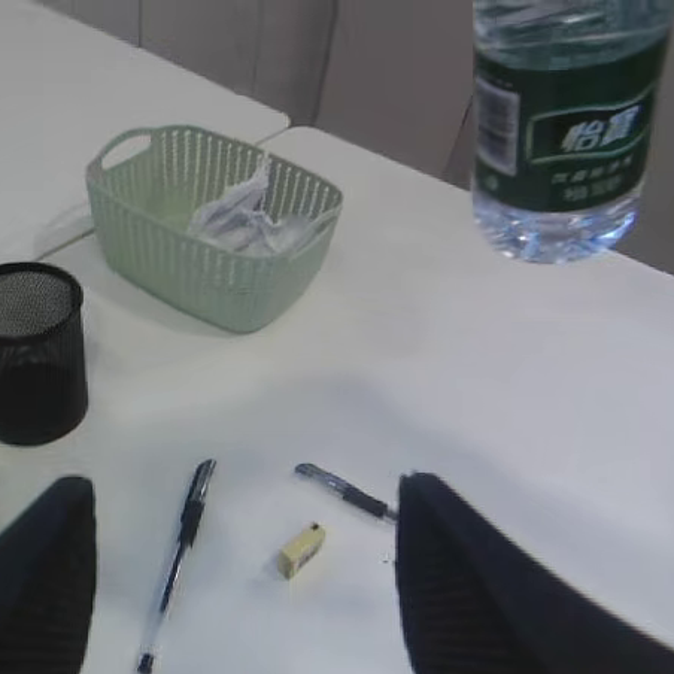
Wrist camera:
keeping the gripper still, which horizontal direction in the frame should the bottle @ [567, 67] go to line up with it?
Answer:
Left
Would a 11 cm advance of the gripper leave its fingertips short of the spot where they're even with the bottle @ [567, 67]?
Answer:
Yep
